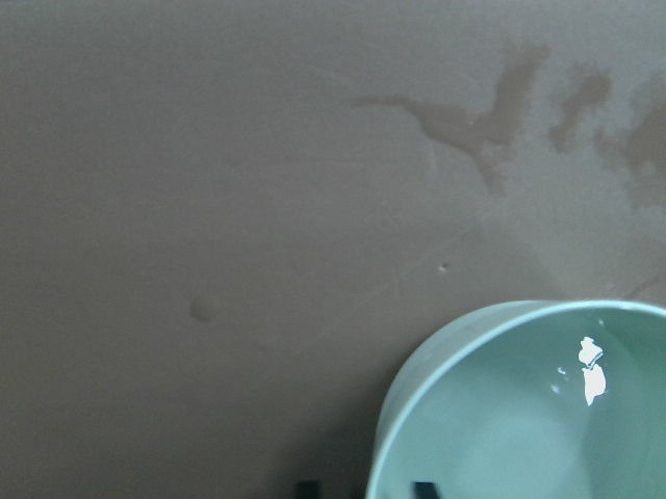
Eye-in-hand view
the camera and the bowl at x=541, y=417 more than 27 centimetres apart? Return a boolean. false
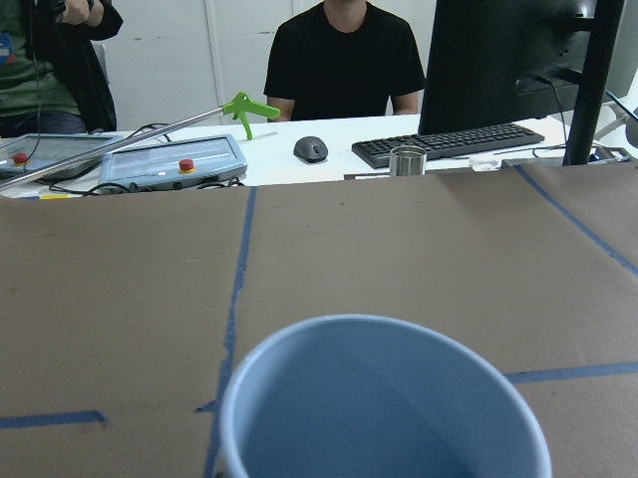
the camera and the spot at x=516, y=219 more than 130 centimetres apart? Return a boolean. false
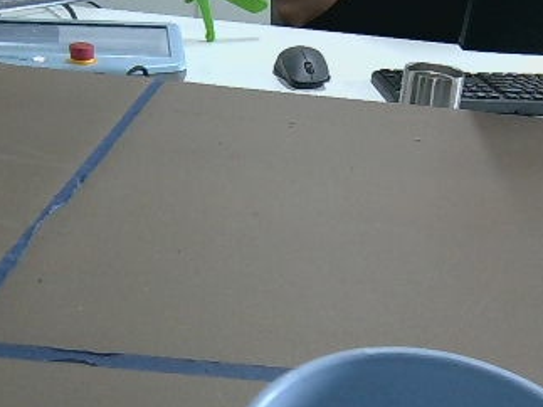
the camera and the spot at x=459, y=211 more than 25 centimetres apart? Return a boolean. true
